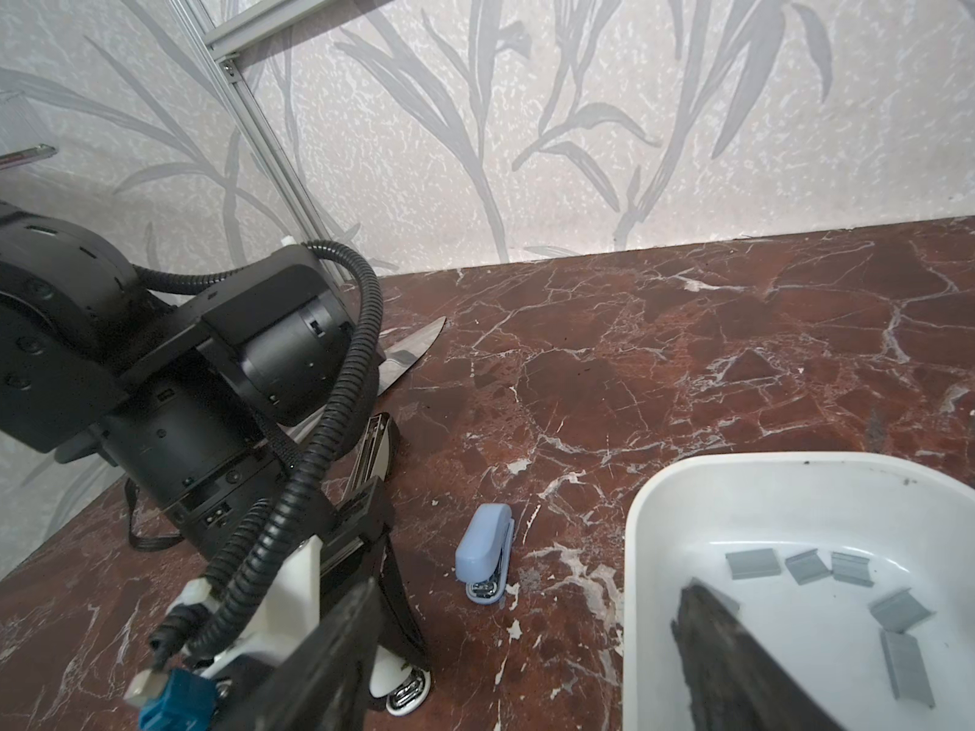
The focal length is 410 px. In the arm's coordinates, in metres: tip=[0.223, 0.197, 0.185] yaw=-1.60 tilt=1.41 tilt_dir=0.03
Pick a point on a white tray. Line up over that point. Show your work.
White tray: pixel (777, 488)
Spot straight below the gripper: below the picture
Offset right in the picture ≈ 0.111 m
Offset up in the picture ≈ 0.103 m
Picture right, in the arm's axes = (cos(yaw), sin(yaw)) = (cos(-1.60), sin(-1.60)) = (-0.029, -1.000)
Picture up, in the arm's axes = (-sin(yaw), cos(yaw)) = (1.000, -0.029)
Move = offset right × picture right + offset up × picture up = 0.111 × (-0.029, -1.000) + 0.103 × (1.000, -0.029) = (0.100, -0.114) m
Target = tip + move = (0.223, 0.197) + (0.100, -0.114) = (0.323, 0.083) m
Distance to move = √(0.100² + (-0.114)²) = 0.152 m
Lined up before moving (within 0.02 m)? 0.152 ≥ 0.02, so no
